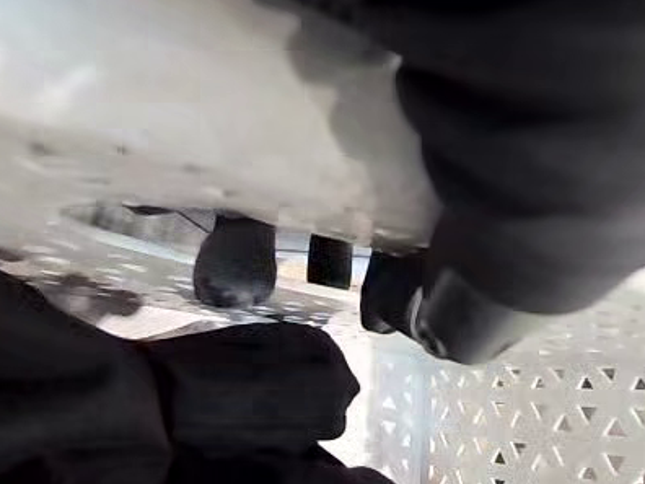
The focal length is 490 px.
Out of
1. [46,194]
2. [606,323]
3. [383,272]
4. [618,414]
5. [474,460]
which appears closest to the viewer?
[46,194]

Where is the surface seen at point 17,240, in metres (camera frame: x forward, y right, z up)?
(0.114, -0.072, 0.000)

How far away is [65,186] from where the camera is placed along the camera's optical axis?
2.93 inches

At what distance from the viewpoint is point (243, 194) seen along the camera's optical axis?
0.228 ft

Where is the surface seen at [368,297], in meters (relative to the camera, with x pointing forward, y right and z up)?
(0.115, 0.011, -0.013)

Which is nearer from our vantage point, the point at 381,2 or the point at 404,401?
the point at 381,2

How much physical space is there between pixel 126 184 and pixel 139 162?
0.040ft

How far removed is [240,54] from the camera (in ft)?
0.179

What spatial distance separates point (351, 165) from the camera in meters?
0.064

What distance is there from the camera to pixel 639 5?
0.041 meters

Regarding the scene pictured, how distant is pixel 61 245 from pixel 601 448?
0.192m

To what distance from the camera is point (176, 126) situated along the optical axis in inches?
2.22

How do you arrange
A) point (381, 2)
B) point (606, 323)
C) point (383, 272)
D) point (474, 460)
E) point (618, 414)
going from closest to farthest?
point (381, 2), point (383, 272), point (606, 323), point (618, 414), point (474, 460)

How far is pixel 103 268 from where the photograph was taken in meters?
0.137

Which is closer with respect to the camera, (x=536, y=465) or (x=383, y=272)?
(x=383, y=272)

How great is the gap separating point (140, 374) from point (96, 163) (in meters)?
0.056

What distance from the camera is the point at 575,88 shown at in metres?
0.045

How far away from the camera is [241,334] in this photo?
131 mm

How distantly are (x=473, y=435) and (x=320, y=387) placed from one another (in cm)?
13.2

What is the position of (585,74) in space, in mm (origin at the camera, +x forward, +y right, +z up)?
(44, 23, 15)

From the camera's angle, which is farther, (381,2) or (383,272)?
(383,272)

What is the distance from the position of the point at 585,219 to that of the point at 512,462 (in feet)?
0.639

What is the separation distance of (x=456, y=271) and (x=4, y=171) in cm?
6.7
